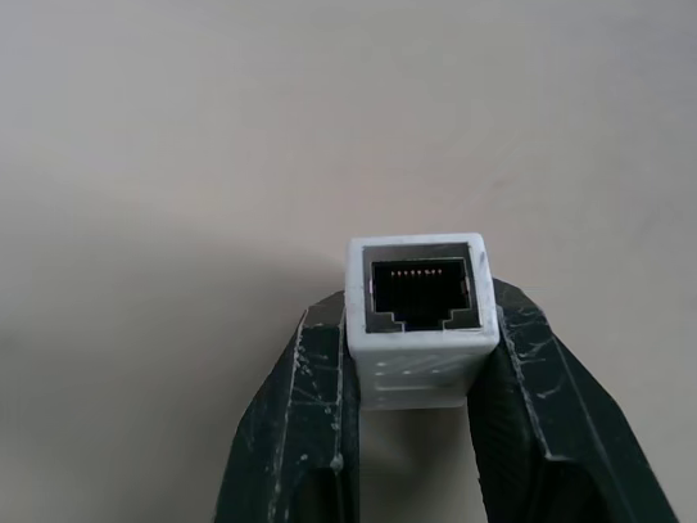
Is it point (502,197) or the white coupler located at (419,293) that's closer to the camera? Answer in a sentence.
Of point (502,197) and the white coupler located at (419,293), nearest the camera position is the white coupler located at (419,293).
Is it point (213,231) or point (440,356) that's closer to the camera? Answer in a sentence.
Of point (213,231) and point (440,356), nearest the camera position is point (440,356).
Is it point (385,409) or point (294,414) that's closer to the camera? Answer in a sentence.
Of point (385,409) and point (294,414), nearest the camera position is point (294,414).
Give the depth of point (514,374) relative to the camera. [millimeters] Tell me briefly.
Point (514,374) sits 65 mm from the camera.
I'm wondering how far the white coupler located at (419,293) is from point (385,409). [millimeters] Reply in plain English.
Straight-line distance, point (385,409) to the white coupler located at (419,293): 23 mm.
